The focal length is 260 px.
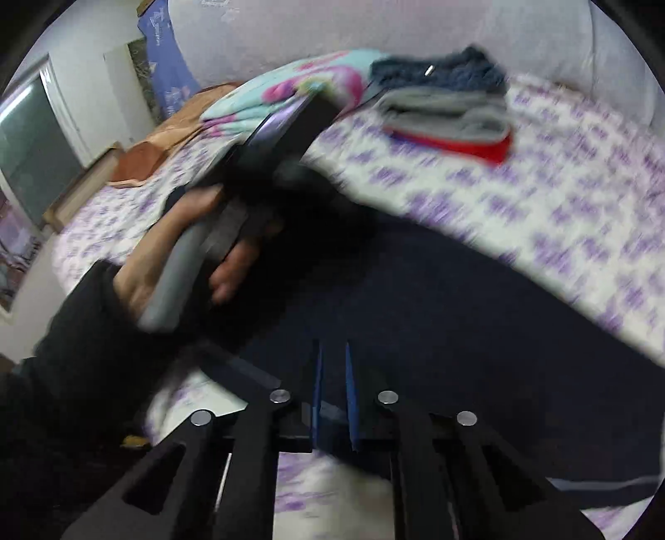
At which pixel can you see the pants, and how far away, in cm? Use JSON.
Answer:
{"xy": [477, 315], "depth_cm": 18.3}

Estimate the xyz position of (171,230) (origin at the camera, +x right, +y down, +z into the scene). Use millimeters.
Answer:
(-109, -35, 145)

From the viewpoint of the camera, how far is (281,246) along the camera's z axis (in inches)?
10.19

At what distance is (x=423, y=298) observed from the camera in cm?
20.3

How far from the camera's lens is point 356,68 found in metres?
0.437

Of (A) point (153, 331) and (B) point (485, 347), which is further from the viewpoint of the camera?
(B) point (485, 347)

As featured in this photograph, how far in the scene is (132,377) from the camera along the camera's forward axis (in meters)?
0.161

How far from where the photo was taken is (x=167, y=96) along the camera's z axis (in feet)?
2.794

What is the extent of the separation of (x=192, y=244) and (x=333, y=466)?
175 millimetres

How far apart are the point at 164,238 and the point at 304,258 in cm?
13.2

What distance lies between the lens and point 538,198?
0.252 meters

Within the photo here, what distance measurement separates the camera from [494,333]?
0.170m

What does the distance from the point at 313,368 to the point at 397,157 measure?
0.345m

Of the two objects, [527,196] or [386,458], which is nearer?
[386,458]

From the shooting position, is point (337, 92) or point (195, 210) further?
point (337, 92)

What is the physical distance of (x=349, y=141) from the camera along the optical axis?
1.262ft

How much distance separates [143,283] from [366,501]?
0.708 ft

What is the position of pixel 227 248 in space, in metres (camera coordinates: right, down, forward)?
(-0.072, -0.023, 0.162)
